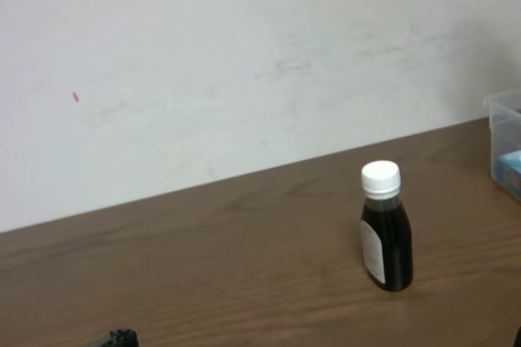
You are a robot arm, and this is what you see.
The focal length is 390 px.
the bottle, width
I need it in millimetres. Return JSON. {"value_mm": 39}
